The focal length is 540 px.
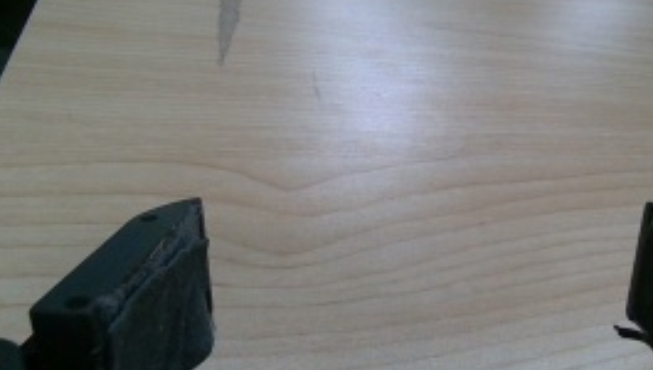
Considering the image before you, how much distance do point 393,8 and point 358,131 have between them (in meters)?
0.096

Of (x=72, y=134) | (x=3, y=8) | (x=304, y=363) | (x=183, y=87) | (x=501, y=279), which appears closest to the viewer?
(x=304, y=363)

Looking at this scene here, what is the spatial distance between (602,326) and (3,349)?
13.2cm

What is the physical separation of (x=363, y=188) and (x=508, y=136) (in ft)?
0.211

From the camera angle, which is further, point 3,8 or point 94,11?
point 3,8

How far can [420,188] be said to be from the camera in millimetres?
165

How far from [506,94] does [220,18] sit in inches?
4.66

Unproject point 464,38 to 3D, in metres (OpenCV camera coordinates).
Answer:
(0.062, -0.066, 0.240)

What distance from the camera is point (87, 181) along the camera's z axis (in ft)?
0.494

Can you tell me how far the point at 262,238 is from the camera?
143 mm

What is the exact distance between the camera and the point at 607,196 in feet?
0.568

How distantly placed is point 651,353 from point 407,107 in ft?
0.367

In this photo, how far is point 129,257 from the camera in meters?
0.076

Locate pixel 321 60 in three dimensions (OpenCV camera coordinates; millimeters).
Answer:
(-1, -48, 211)

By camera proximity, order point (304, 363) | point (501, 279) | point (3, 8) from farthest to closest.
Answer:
1. point (3, 8)
2. point (501, 279)
3. point (304, 363)

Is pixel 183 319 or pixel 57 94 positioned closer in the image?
pixel 183 319

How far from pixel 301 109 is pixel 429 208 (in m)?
0.058

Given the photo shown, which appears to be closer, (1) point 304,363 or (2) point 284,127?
(1) point 304,363

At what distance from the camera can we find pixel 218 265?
136 millimetres

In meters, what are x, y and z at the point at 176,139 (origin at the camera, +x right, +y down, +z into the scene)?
(-0.045, -0.014, 0.167)

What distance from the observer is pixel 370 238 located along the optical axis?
0.147 metres

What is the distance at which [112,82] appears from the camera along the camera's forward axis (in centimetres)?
18.3

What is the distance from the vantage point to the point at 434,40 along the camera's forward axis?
23.4cm
